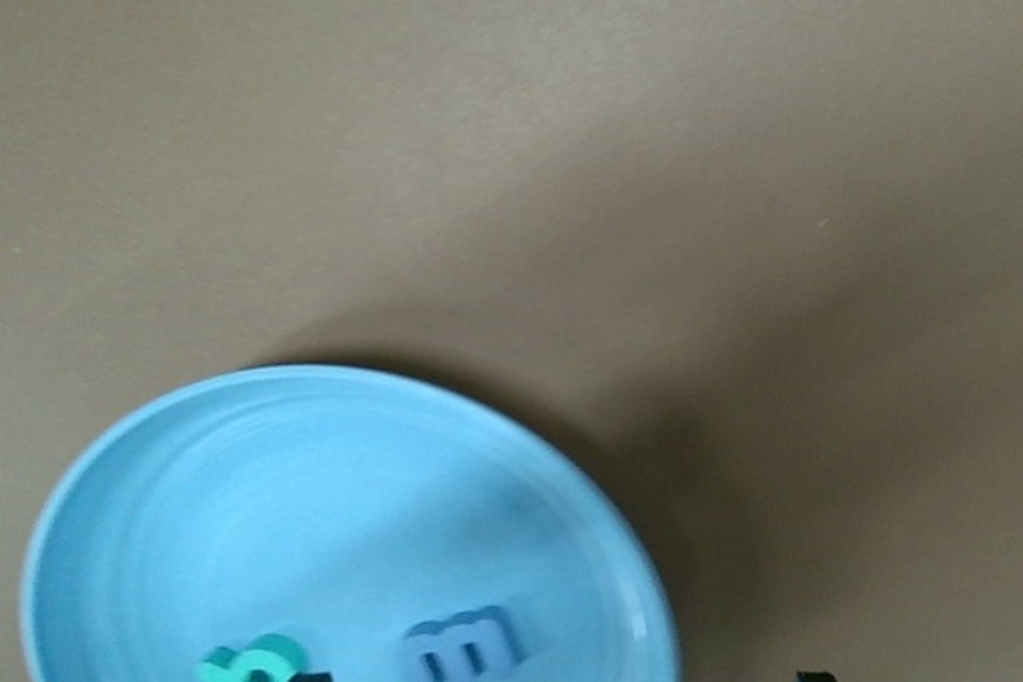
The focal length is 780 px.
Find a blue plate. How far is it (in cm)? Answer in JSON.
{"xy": [109, 510], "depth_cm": 23.1}
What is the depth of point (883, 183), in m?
0.210
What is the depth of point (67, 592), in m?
0.236
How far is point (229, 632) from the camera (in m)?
0.254
